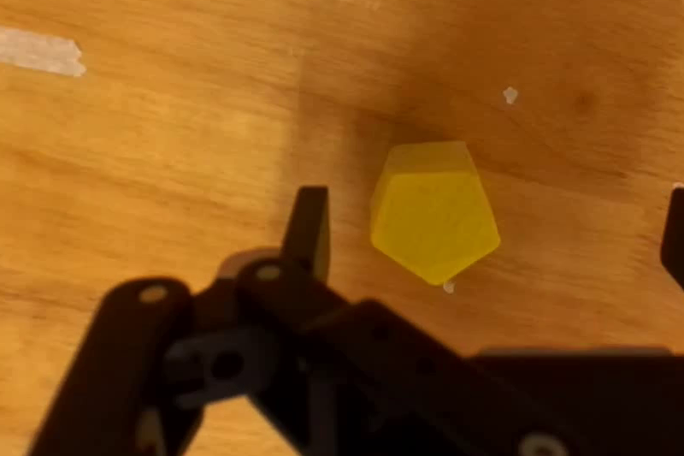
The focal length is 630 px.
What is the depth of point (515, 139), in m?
0.218
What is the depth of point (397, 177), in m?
0.184
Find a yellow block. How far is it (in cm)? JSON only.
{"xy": [436, 217], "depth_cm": 18.4}
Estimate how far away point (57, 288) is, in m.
0.237
